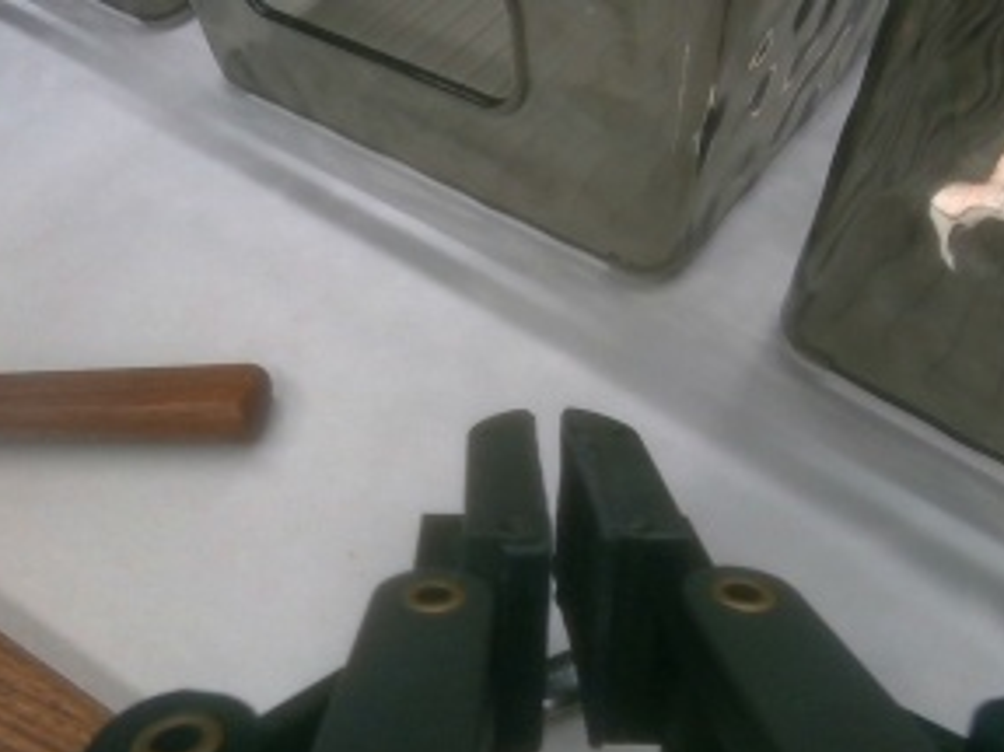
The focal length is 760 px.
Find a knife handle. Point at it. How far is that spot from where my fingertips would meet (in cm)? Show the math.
Where the fingertips would meet: at (538, 464), depth ~ 11.2 cm
Knife handle: at (138, 403), depth ~ 14.9 cm
Ahead = object depth - fingertip depth = 14.9 - 11.2 = 3.7 cm
Right of the fingertips ~ -7.5 cm
Down from the fingertips ~ -1.0 cm
Straight-line distance = sqrt(ahead**2 + right**2 + down**2) = sqrt(3.7**2 + (-7.5)**2 + (-1.0)**2) = 8.4 cm
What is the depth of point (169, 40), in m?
0.23
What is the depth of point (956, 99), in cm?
9.4
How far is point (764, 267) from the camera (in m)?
0.16
